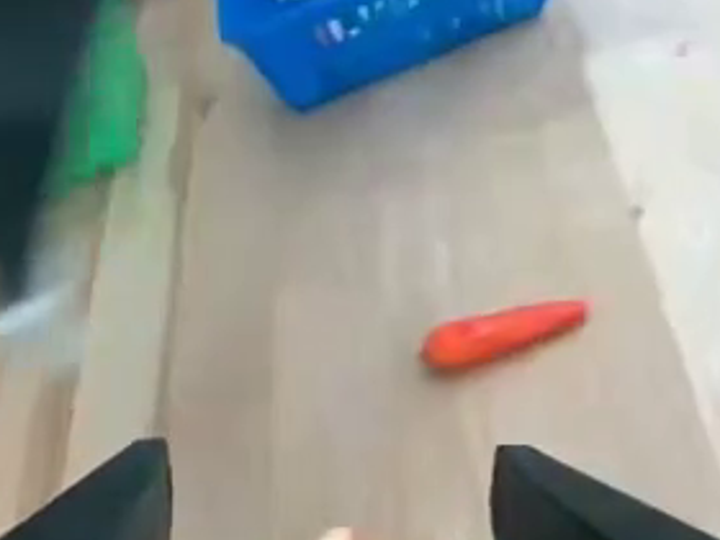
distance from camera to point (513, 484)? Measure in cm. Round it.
10 cm.
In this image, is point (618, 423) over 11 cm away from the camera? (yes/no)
yes
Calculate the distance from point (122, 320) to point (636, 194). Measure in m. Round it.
approx 0.22 m
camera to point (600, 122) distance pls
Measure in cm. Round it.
Estimated at 35 cm.
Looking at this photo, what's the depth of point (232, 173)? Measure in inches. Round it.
The depth is 16 in.
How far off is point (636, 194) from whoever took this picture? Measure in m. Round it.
0.32 m, roughly.
